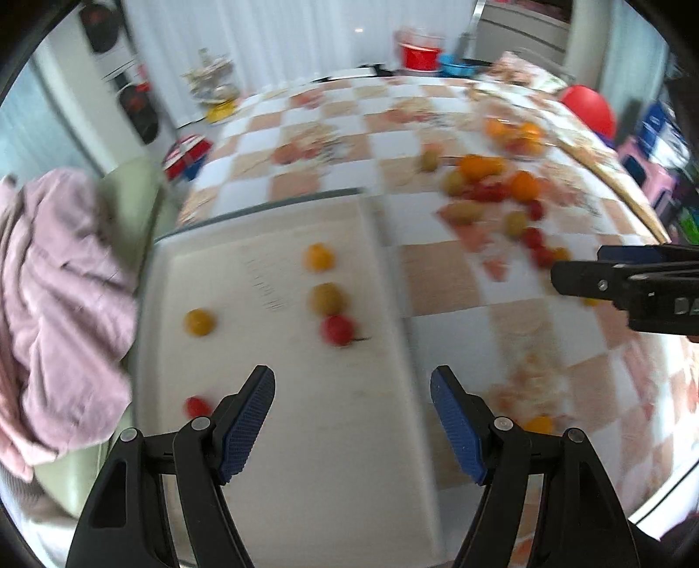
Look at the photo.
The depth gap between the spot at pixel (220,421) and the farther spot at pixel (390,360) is 110 millimeters.
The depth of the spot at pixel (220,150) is 333 millimeters.
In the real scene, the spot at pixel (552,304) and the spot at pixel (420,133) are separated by 271 millimeters, point to point.
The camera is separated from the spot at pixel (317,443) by 163 millimeters.
